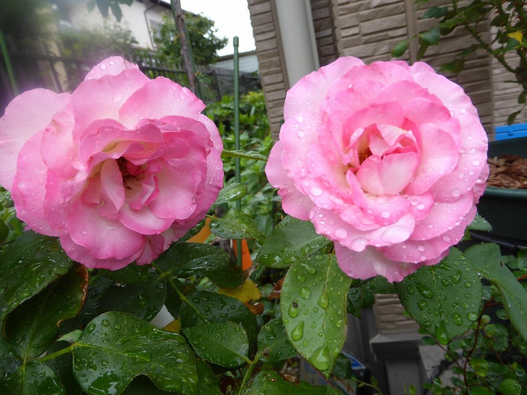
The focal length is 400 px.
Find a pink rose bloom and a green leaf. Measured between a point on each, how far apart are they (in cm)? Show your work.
Pink rose bloom: at (381, 163), depth ≈ 21.1 cm
Green leaf: at (315, 310), depth ≈ 20.7 cm
Offset across the image ≈ 8.3 cm
Depth offset = 21.1 - 20.7 = 0.4 cm
Straight-line distance = sqrt(offset across the image^2 + depth offset^2) = sqrt(8.3^2 + 0.4^2) = 8.3 cm
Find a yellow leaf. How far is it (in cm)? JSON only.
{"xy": [243, 292], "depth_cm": 33.8}
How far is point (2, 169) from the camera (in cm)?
21.3
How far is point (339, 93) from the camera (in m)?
0.21
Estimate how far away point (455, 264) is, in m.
0.24
